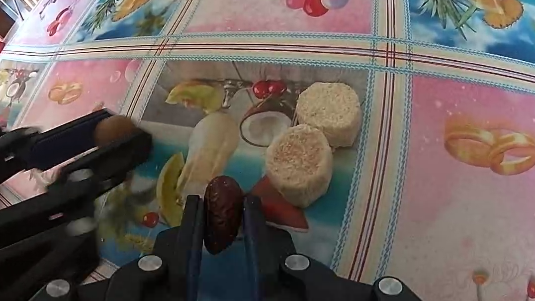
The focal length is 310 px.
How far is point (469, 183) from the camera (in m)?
0.091
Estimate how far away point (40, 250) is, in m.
0.079
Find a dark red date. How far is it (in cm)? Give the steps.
Pixel: (221, 218)
Opposite edges: (224, 175), (224, 250)
Span in the image = 250 - 175 = 75 px
Actual span: about 2.9 cm
Distance from the camera = focal length * actual span / span in the image = 310 * 2.9 / 75 = 12.0 cm
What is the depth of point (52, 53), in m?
0.266
